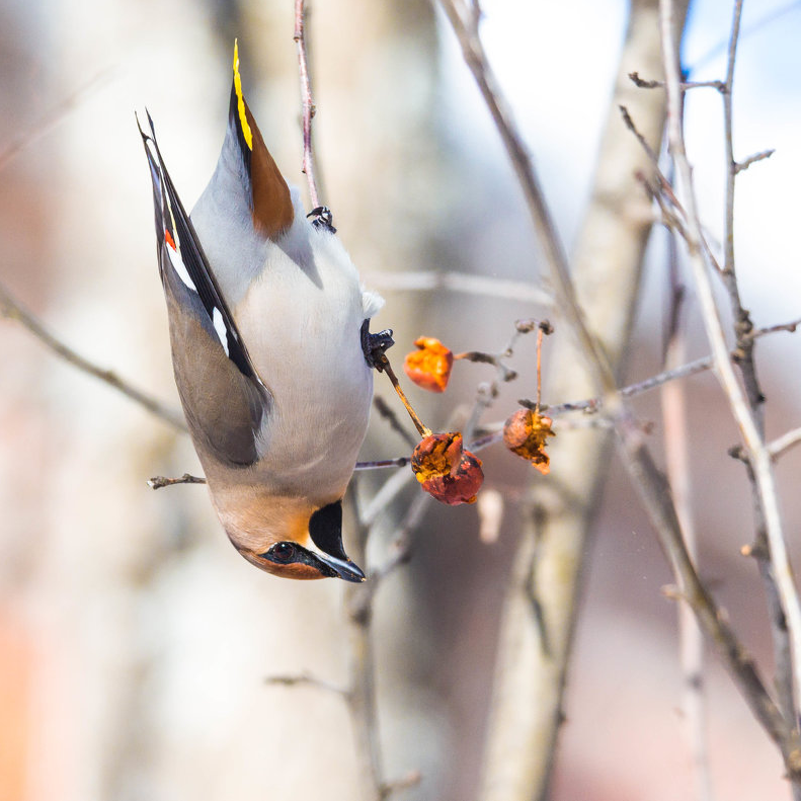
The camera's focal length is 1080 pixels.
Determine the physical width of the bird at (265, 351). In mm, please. 73 millimetres
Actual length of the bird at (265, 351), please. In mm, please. 180 millimetres
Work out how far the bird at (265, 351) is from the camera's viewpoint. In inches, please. 14.0 inches
